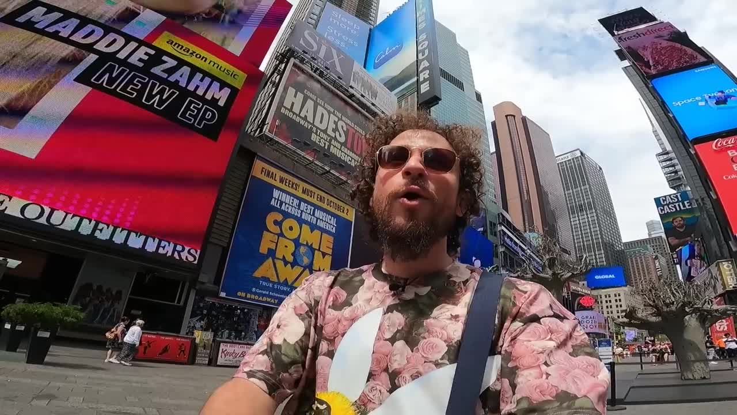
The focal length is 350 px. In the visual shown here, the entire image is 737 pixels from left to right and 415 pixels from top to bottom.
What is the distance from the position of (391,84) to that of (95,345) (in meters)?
40.6

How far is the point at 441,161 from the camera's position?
5.50ft

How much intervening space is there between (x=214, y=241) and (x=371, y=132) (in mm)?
18193

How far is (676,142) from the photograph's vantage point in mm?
50562

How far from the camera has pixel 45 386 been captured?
232 inches

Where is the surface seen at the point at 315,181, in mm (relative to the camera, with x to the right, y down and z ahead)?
(-3713, -1826, 24672)

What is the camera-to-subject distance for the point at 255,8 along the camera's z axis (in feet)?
80.3

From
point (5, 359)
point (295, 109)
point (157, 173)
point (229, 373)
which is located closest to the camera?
point (5, 359)

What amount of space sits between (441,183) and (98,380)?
8831mm

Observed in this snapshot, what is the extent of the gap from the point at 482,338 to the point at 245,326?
2125 cm

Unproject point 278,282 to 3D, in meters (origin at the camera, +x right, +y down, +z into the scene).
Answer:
(-5.11, 4.26, 20.20)

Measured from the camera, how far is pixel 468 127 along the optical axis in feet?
7.58

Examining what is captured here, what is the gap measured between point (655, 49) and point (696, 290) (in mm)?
47254

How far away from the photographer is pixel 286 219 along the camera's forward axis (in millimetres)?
21672

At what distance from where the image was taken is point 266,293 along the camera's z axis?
19406mm

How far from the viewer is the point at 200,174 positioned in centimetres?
1722

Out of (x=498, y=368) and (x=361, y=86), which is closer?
(x=498, y=368)

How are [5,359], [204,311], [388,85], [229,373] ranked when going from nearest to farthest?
[5,359] < [229,373] < [204,311] < [388,85]

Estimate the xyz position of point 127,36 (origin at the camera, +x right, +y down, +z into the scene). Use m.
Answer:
(-11.90, -8.46, 17.48)

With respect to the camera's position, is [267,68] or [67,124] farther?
[267,68]

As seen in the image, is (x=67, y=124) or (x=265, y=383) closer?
(x=265, y=383)

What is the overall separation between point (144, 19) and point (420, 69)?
28033 mm

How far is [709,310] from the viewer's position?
13906mm
